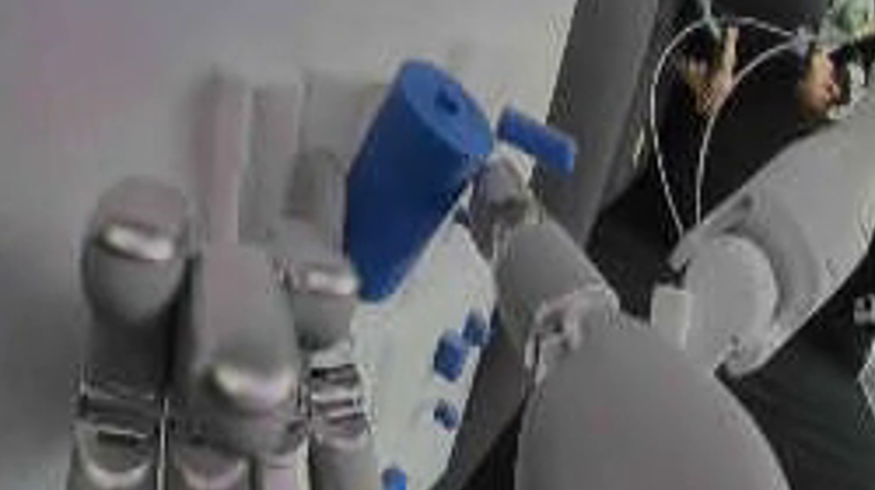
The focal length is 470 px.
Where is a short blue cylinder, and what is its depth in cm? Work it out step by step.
Position in the image: (425, 138)
Edge pixels: (355, 158), (450, 210)
Span in the image = sqrt((450 - 355)^2 + (210 - 158)^2) = 108 px
True span ≈ 3.3 cm
Depth = focal length * true span / span in the image = 470 * 3.3 / 108 = 14.4 cm
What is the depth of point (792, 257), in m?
0.302
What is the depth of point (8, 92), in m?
0.072
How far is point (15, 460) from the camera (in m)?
0.097
